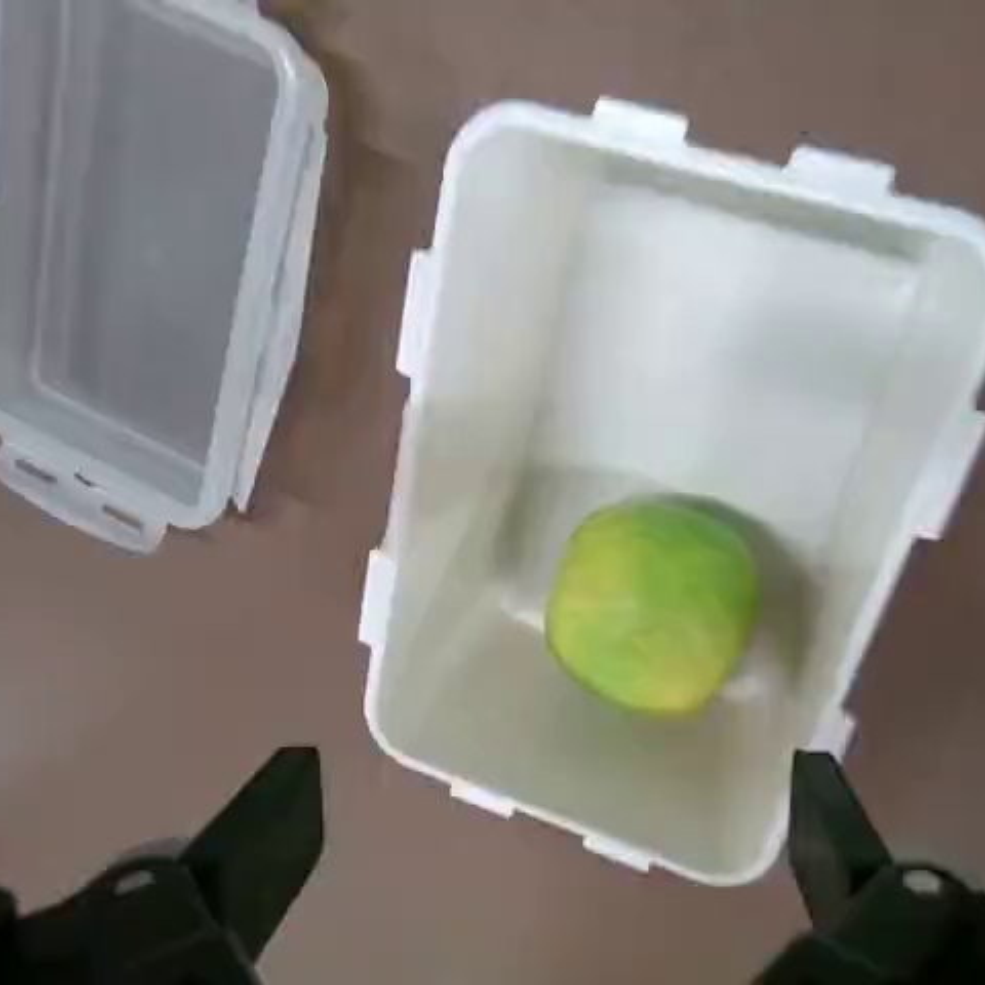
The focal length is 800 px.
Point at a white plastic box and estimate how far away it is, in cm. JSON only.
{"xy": [643, 312], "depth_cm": 31.3}
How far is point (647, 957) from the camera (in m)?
0.42
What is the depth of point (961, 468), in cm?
20.3
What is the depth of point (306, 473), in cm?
37.8
